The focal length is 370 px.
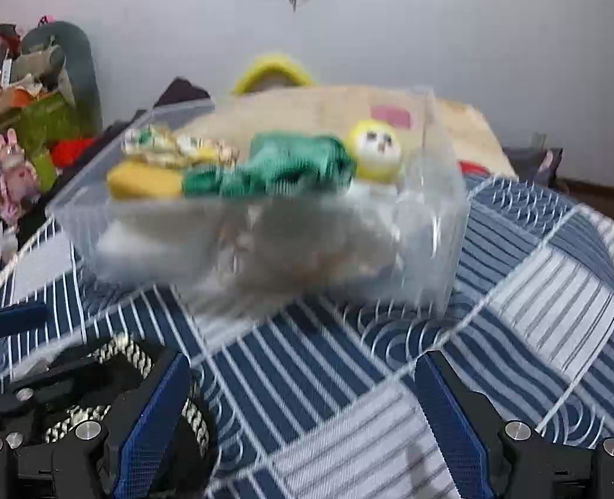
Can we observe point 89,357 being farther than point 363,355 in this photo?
No

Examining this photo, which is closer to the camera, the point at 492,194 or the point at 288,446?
the point at 288,446

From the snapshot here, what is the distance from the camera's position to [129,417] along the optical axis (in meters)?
0.075

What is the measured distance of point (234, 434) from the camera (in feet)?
0.517

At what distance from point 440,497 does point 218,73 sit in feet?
5.542

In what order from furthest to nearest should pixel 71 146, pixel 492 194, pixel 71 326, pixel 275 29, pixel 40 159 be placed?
pixel 275 29
pixel 71 146
pixel 40 159
pixel 492 194
pixel 71 326

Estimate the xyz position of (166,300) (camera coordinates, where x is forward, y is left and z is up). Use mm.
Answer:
(230, 93, -33)

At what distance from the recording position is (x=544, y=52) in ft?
3.990

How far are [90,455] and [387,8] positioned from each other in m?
1.609

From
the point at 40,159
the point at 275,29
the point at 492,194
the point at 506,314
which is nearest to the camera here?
the point at 506,314

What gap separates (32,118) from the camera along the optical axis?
3.824 ft

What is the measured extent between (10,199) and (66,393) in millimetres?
1125

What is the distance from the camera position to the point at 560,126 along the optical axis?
4.668ft

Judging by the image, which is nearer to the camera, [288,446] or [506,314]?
[288,446]

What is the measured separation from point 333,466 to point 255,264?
11.4cm

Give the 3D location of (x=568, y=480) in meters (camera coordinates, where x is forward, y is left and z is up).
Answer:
(0.054, -0.059, -0.051)

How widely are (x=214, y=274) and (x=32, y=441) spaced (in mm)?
143

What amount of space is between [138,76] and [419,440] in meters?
1.841

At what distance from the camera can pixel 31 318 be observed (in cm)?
17.2

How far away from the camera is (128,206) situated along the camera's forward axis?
185 millimetres

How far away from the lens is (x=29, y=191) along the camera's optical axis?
0.879 meters

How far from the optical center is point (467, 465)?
6.9 centimetres

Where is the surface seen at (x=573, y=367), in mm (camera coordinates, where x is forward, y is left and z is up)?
(152, -145, -62)
